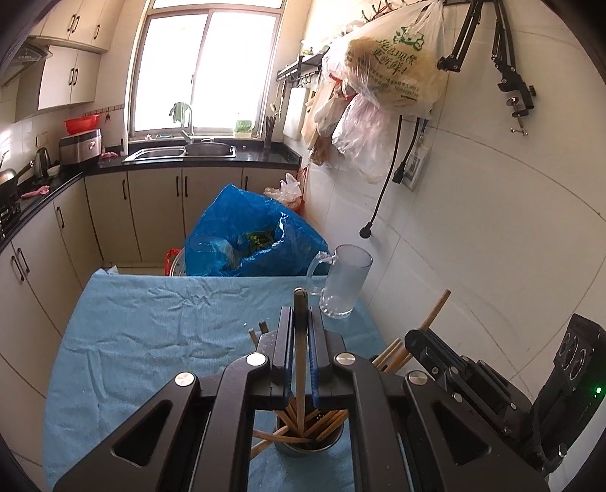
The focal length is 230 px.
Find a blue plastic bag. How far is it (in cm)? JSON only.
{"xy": [217, 246], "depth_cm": 72.5}
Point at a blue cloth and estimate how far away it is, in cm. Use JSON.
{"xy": [135, 330], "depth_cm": 35.6}
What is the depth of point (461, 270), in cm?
39.7
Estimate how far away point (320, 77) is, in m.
0.943
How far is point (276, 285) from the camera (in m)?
0.559
